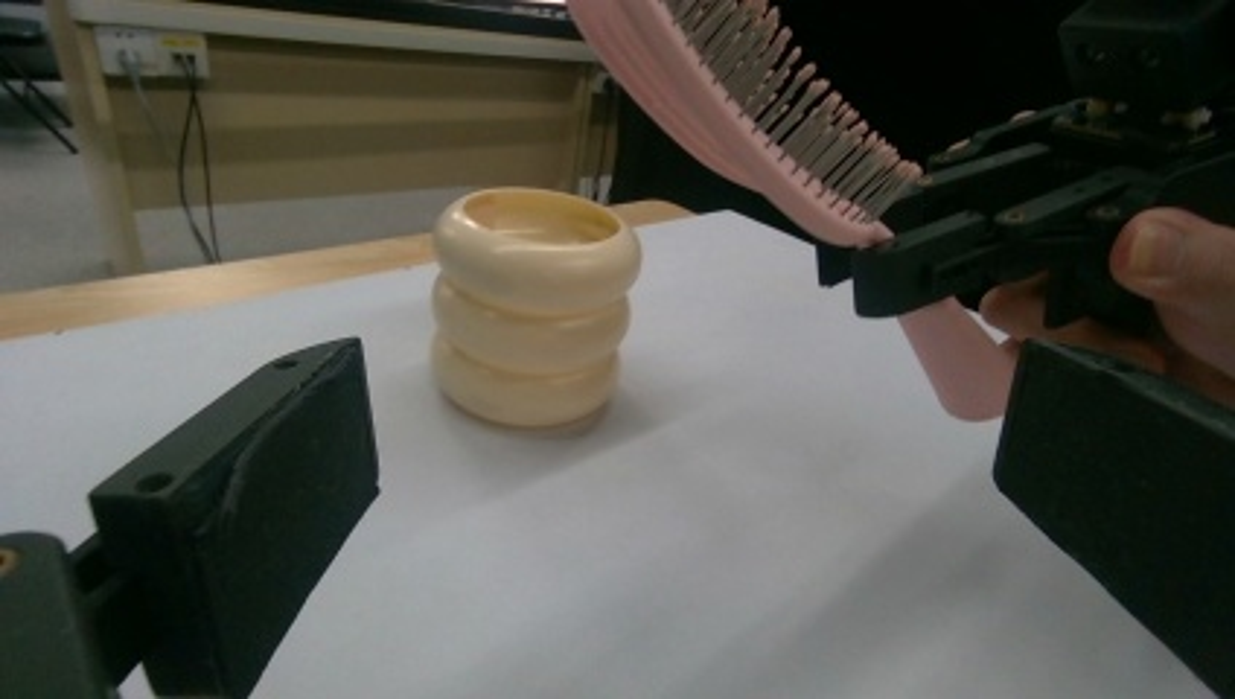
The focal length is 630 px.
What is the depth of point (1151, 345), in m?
0.205
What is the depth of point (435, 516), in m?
0.266
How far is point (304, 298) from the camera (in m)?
0.406
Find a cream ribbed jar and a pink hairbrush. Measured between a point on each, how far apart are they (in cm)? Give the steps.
Cream ribbed jar: at (537, 251), depth ≈ 27.8 cm
Pink hairbrush: at (843, 170), depth ≈ 18.0 cm
Offset in the image plane ≈ 10.0 cm
Depth offset = 27.8 - 18.0 = 9.8 cm
Total distance = √(offset in the image plane² + depth offset²) = √(10.0² + 9.8²) = 14.0 cm
